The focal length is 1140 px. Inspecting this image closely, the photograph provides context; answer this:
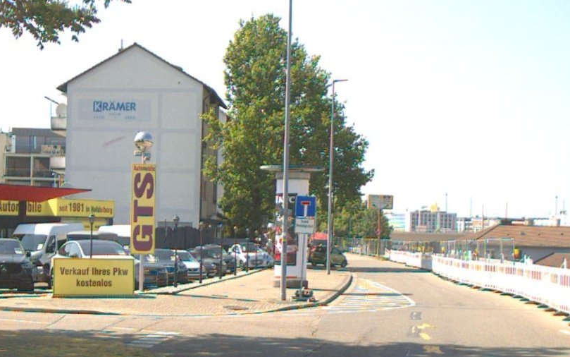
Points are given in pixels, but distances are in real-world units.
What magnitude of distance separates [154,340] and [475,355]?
529 cm

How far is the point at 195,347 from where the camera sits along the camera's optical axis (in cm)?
1799

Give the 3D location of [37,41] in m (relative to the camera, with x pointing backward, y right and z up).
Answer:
(-18.11, -3.97, 2.11)

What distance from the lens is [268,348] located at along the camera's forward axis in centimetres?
1785

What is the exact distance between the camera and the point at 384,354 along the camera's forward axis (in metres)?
17.3

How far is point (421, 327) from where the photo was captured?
77.8ft

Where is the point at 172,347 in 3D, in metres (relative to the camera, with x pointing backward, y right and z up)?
(-18.00, -1.78, -2.56)

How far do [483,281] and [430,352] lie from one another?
30.1 metres

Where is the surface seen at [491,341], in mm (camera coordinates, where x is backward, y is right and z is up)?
(-19947, 3512, -2657)

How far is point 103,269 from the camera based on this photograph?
32845mm

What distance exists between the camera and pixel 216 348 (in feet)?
58.4

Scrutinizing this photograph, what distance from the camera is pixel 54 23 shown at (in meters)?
16.9

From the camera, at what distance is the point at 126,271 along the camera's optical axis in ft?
109

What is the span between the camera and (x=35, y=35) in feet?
59.3
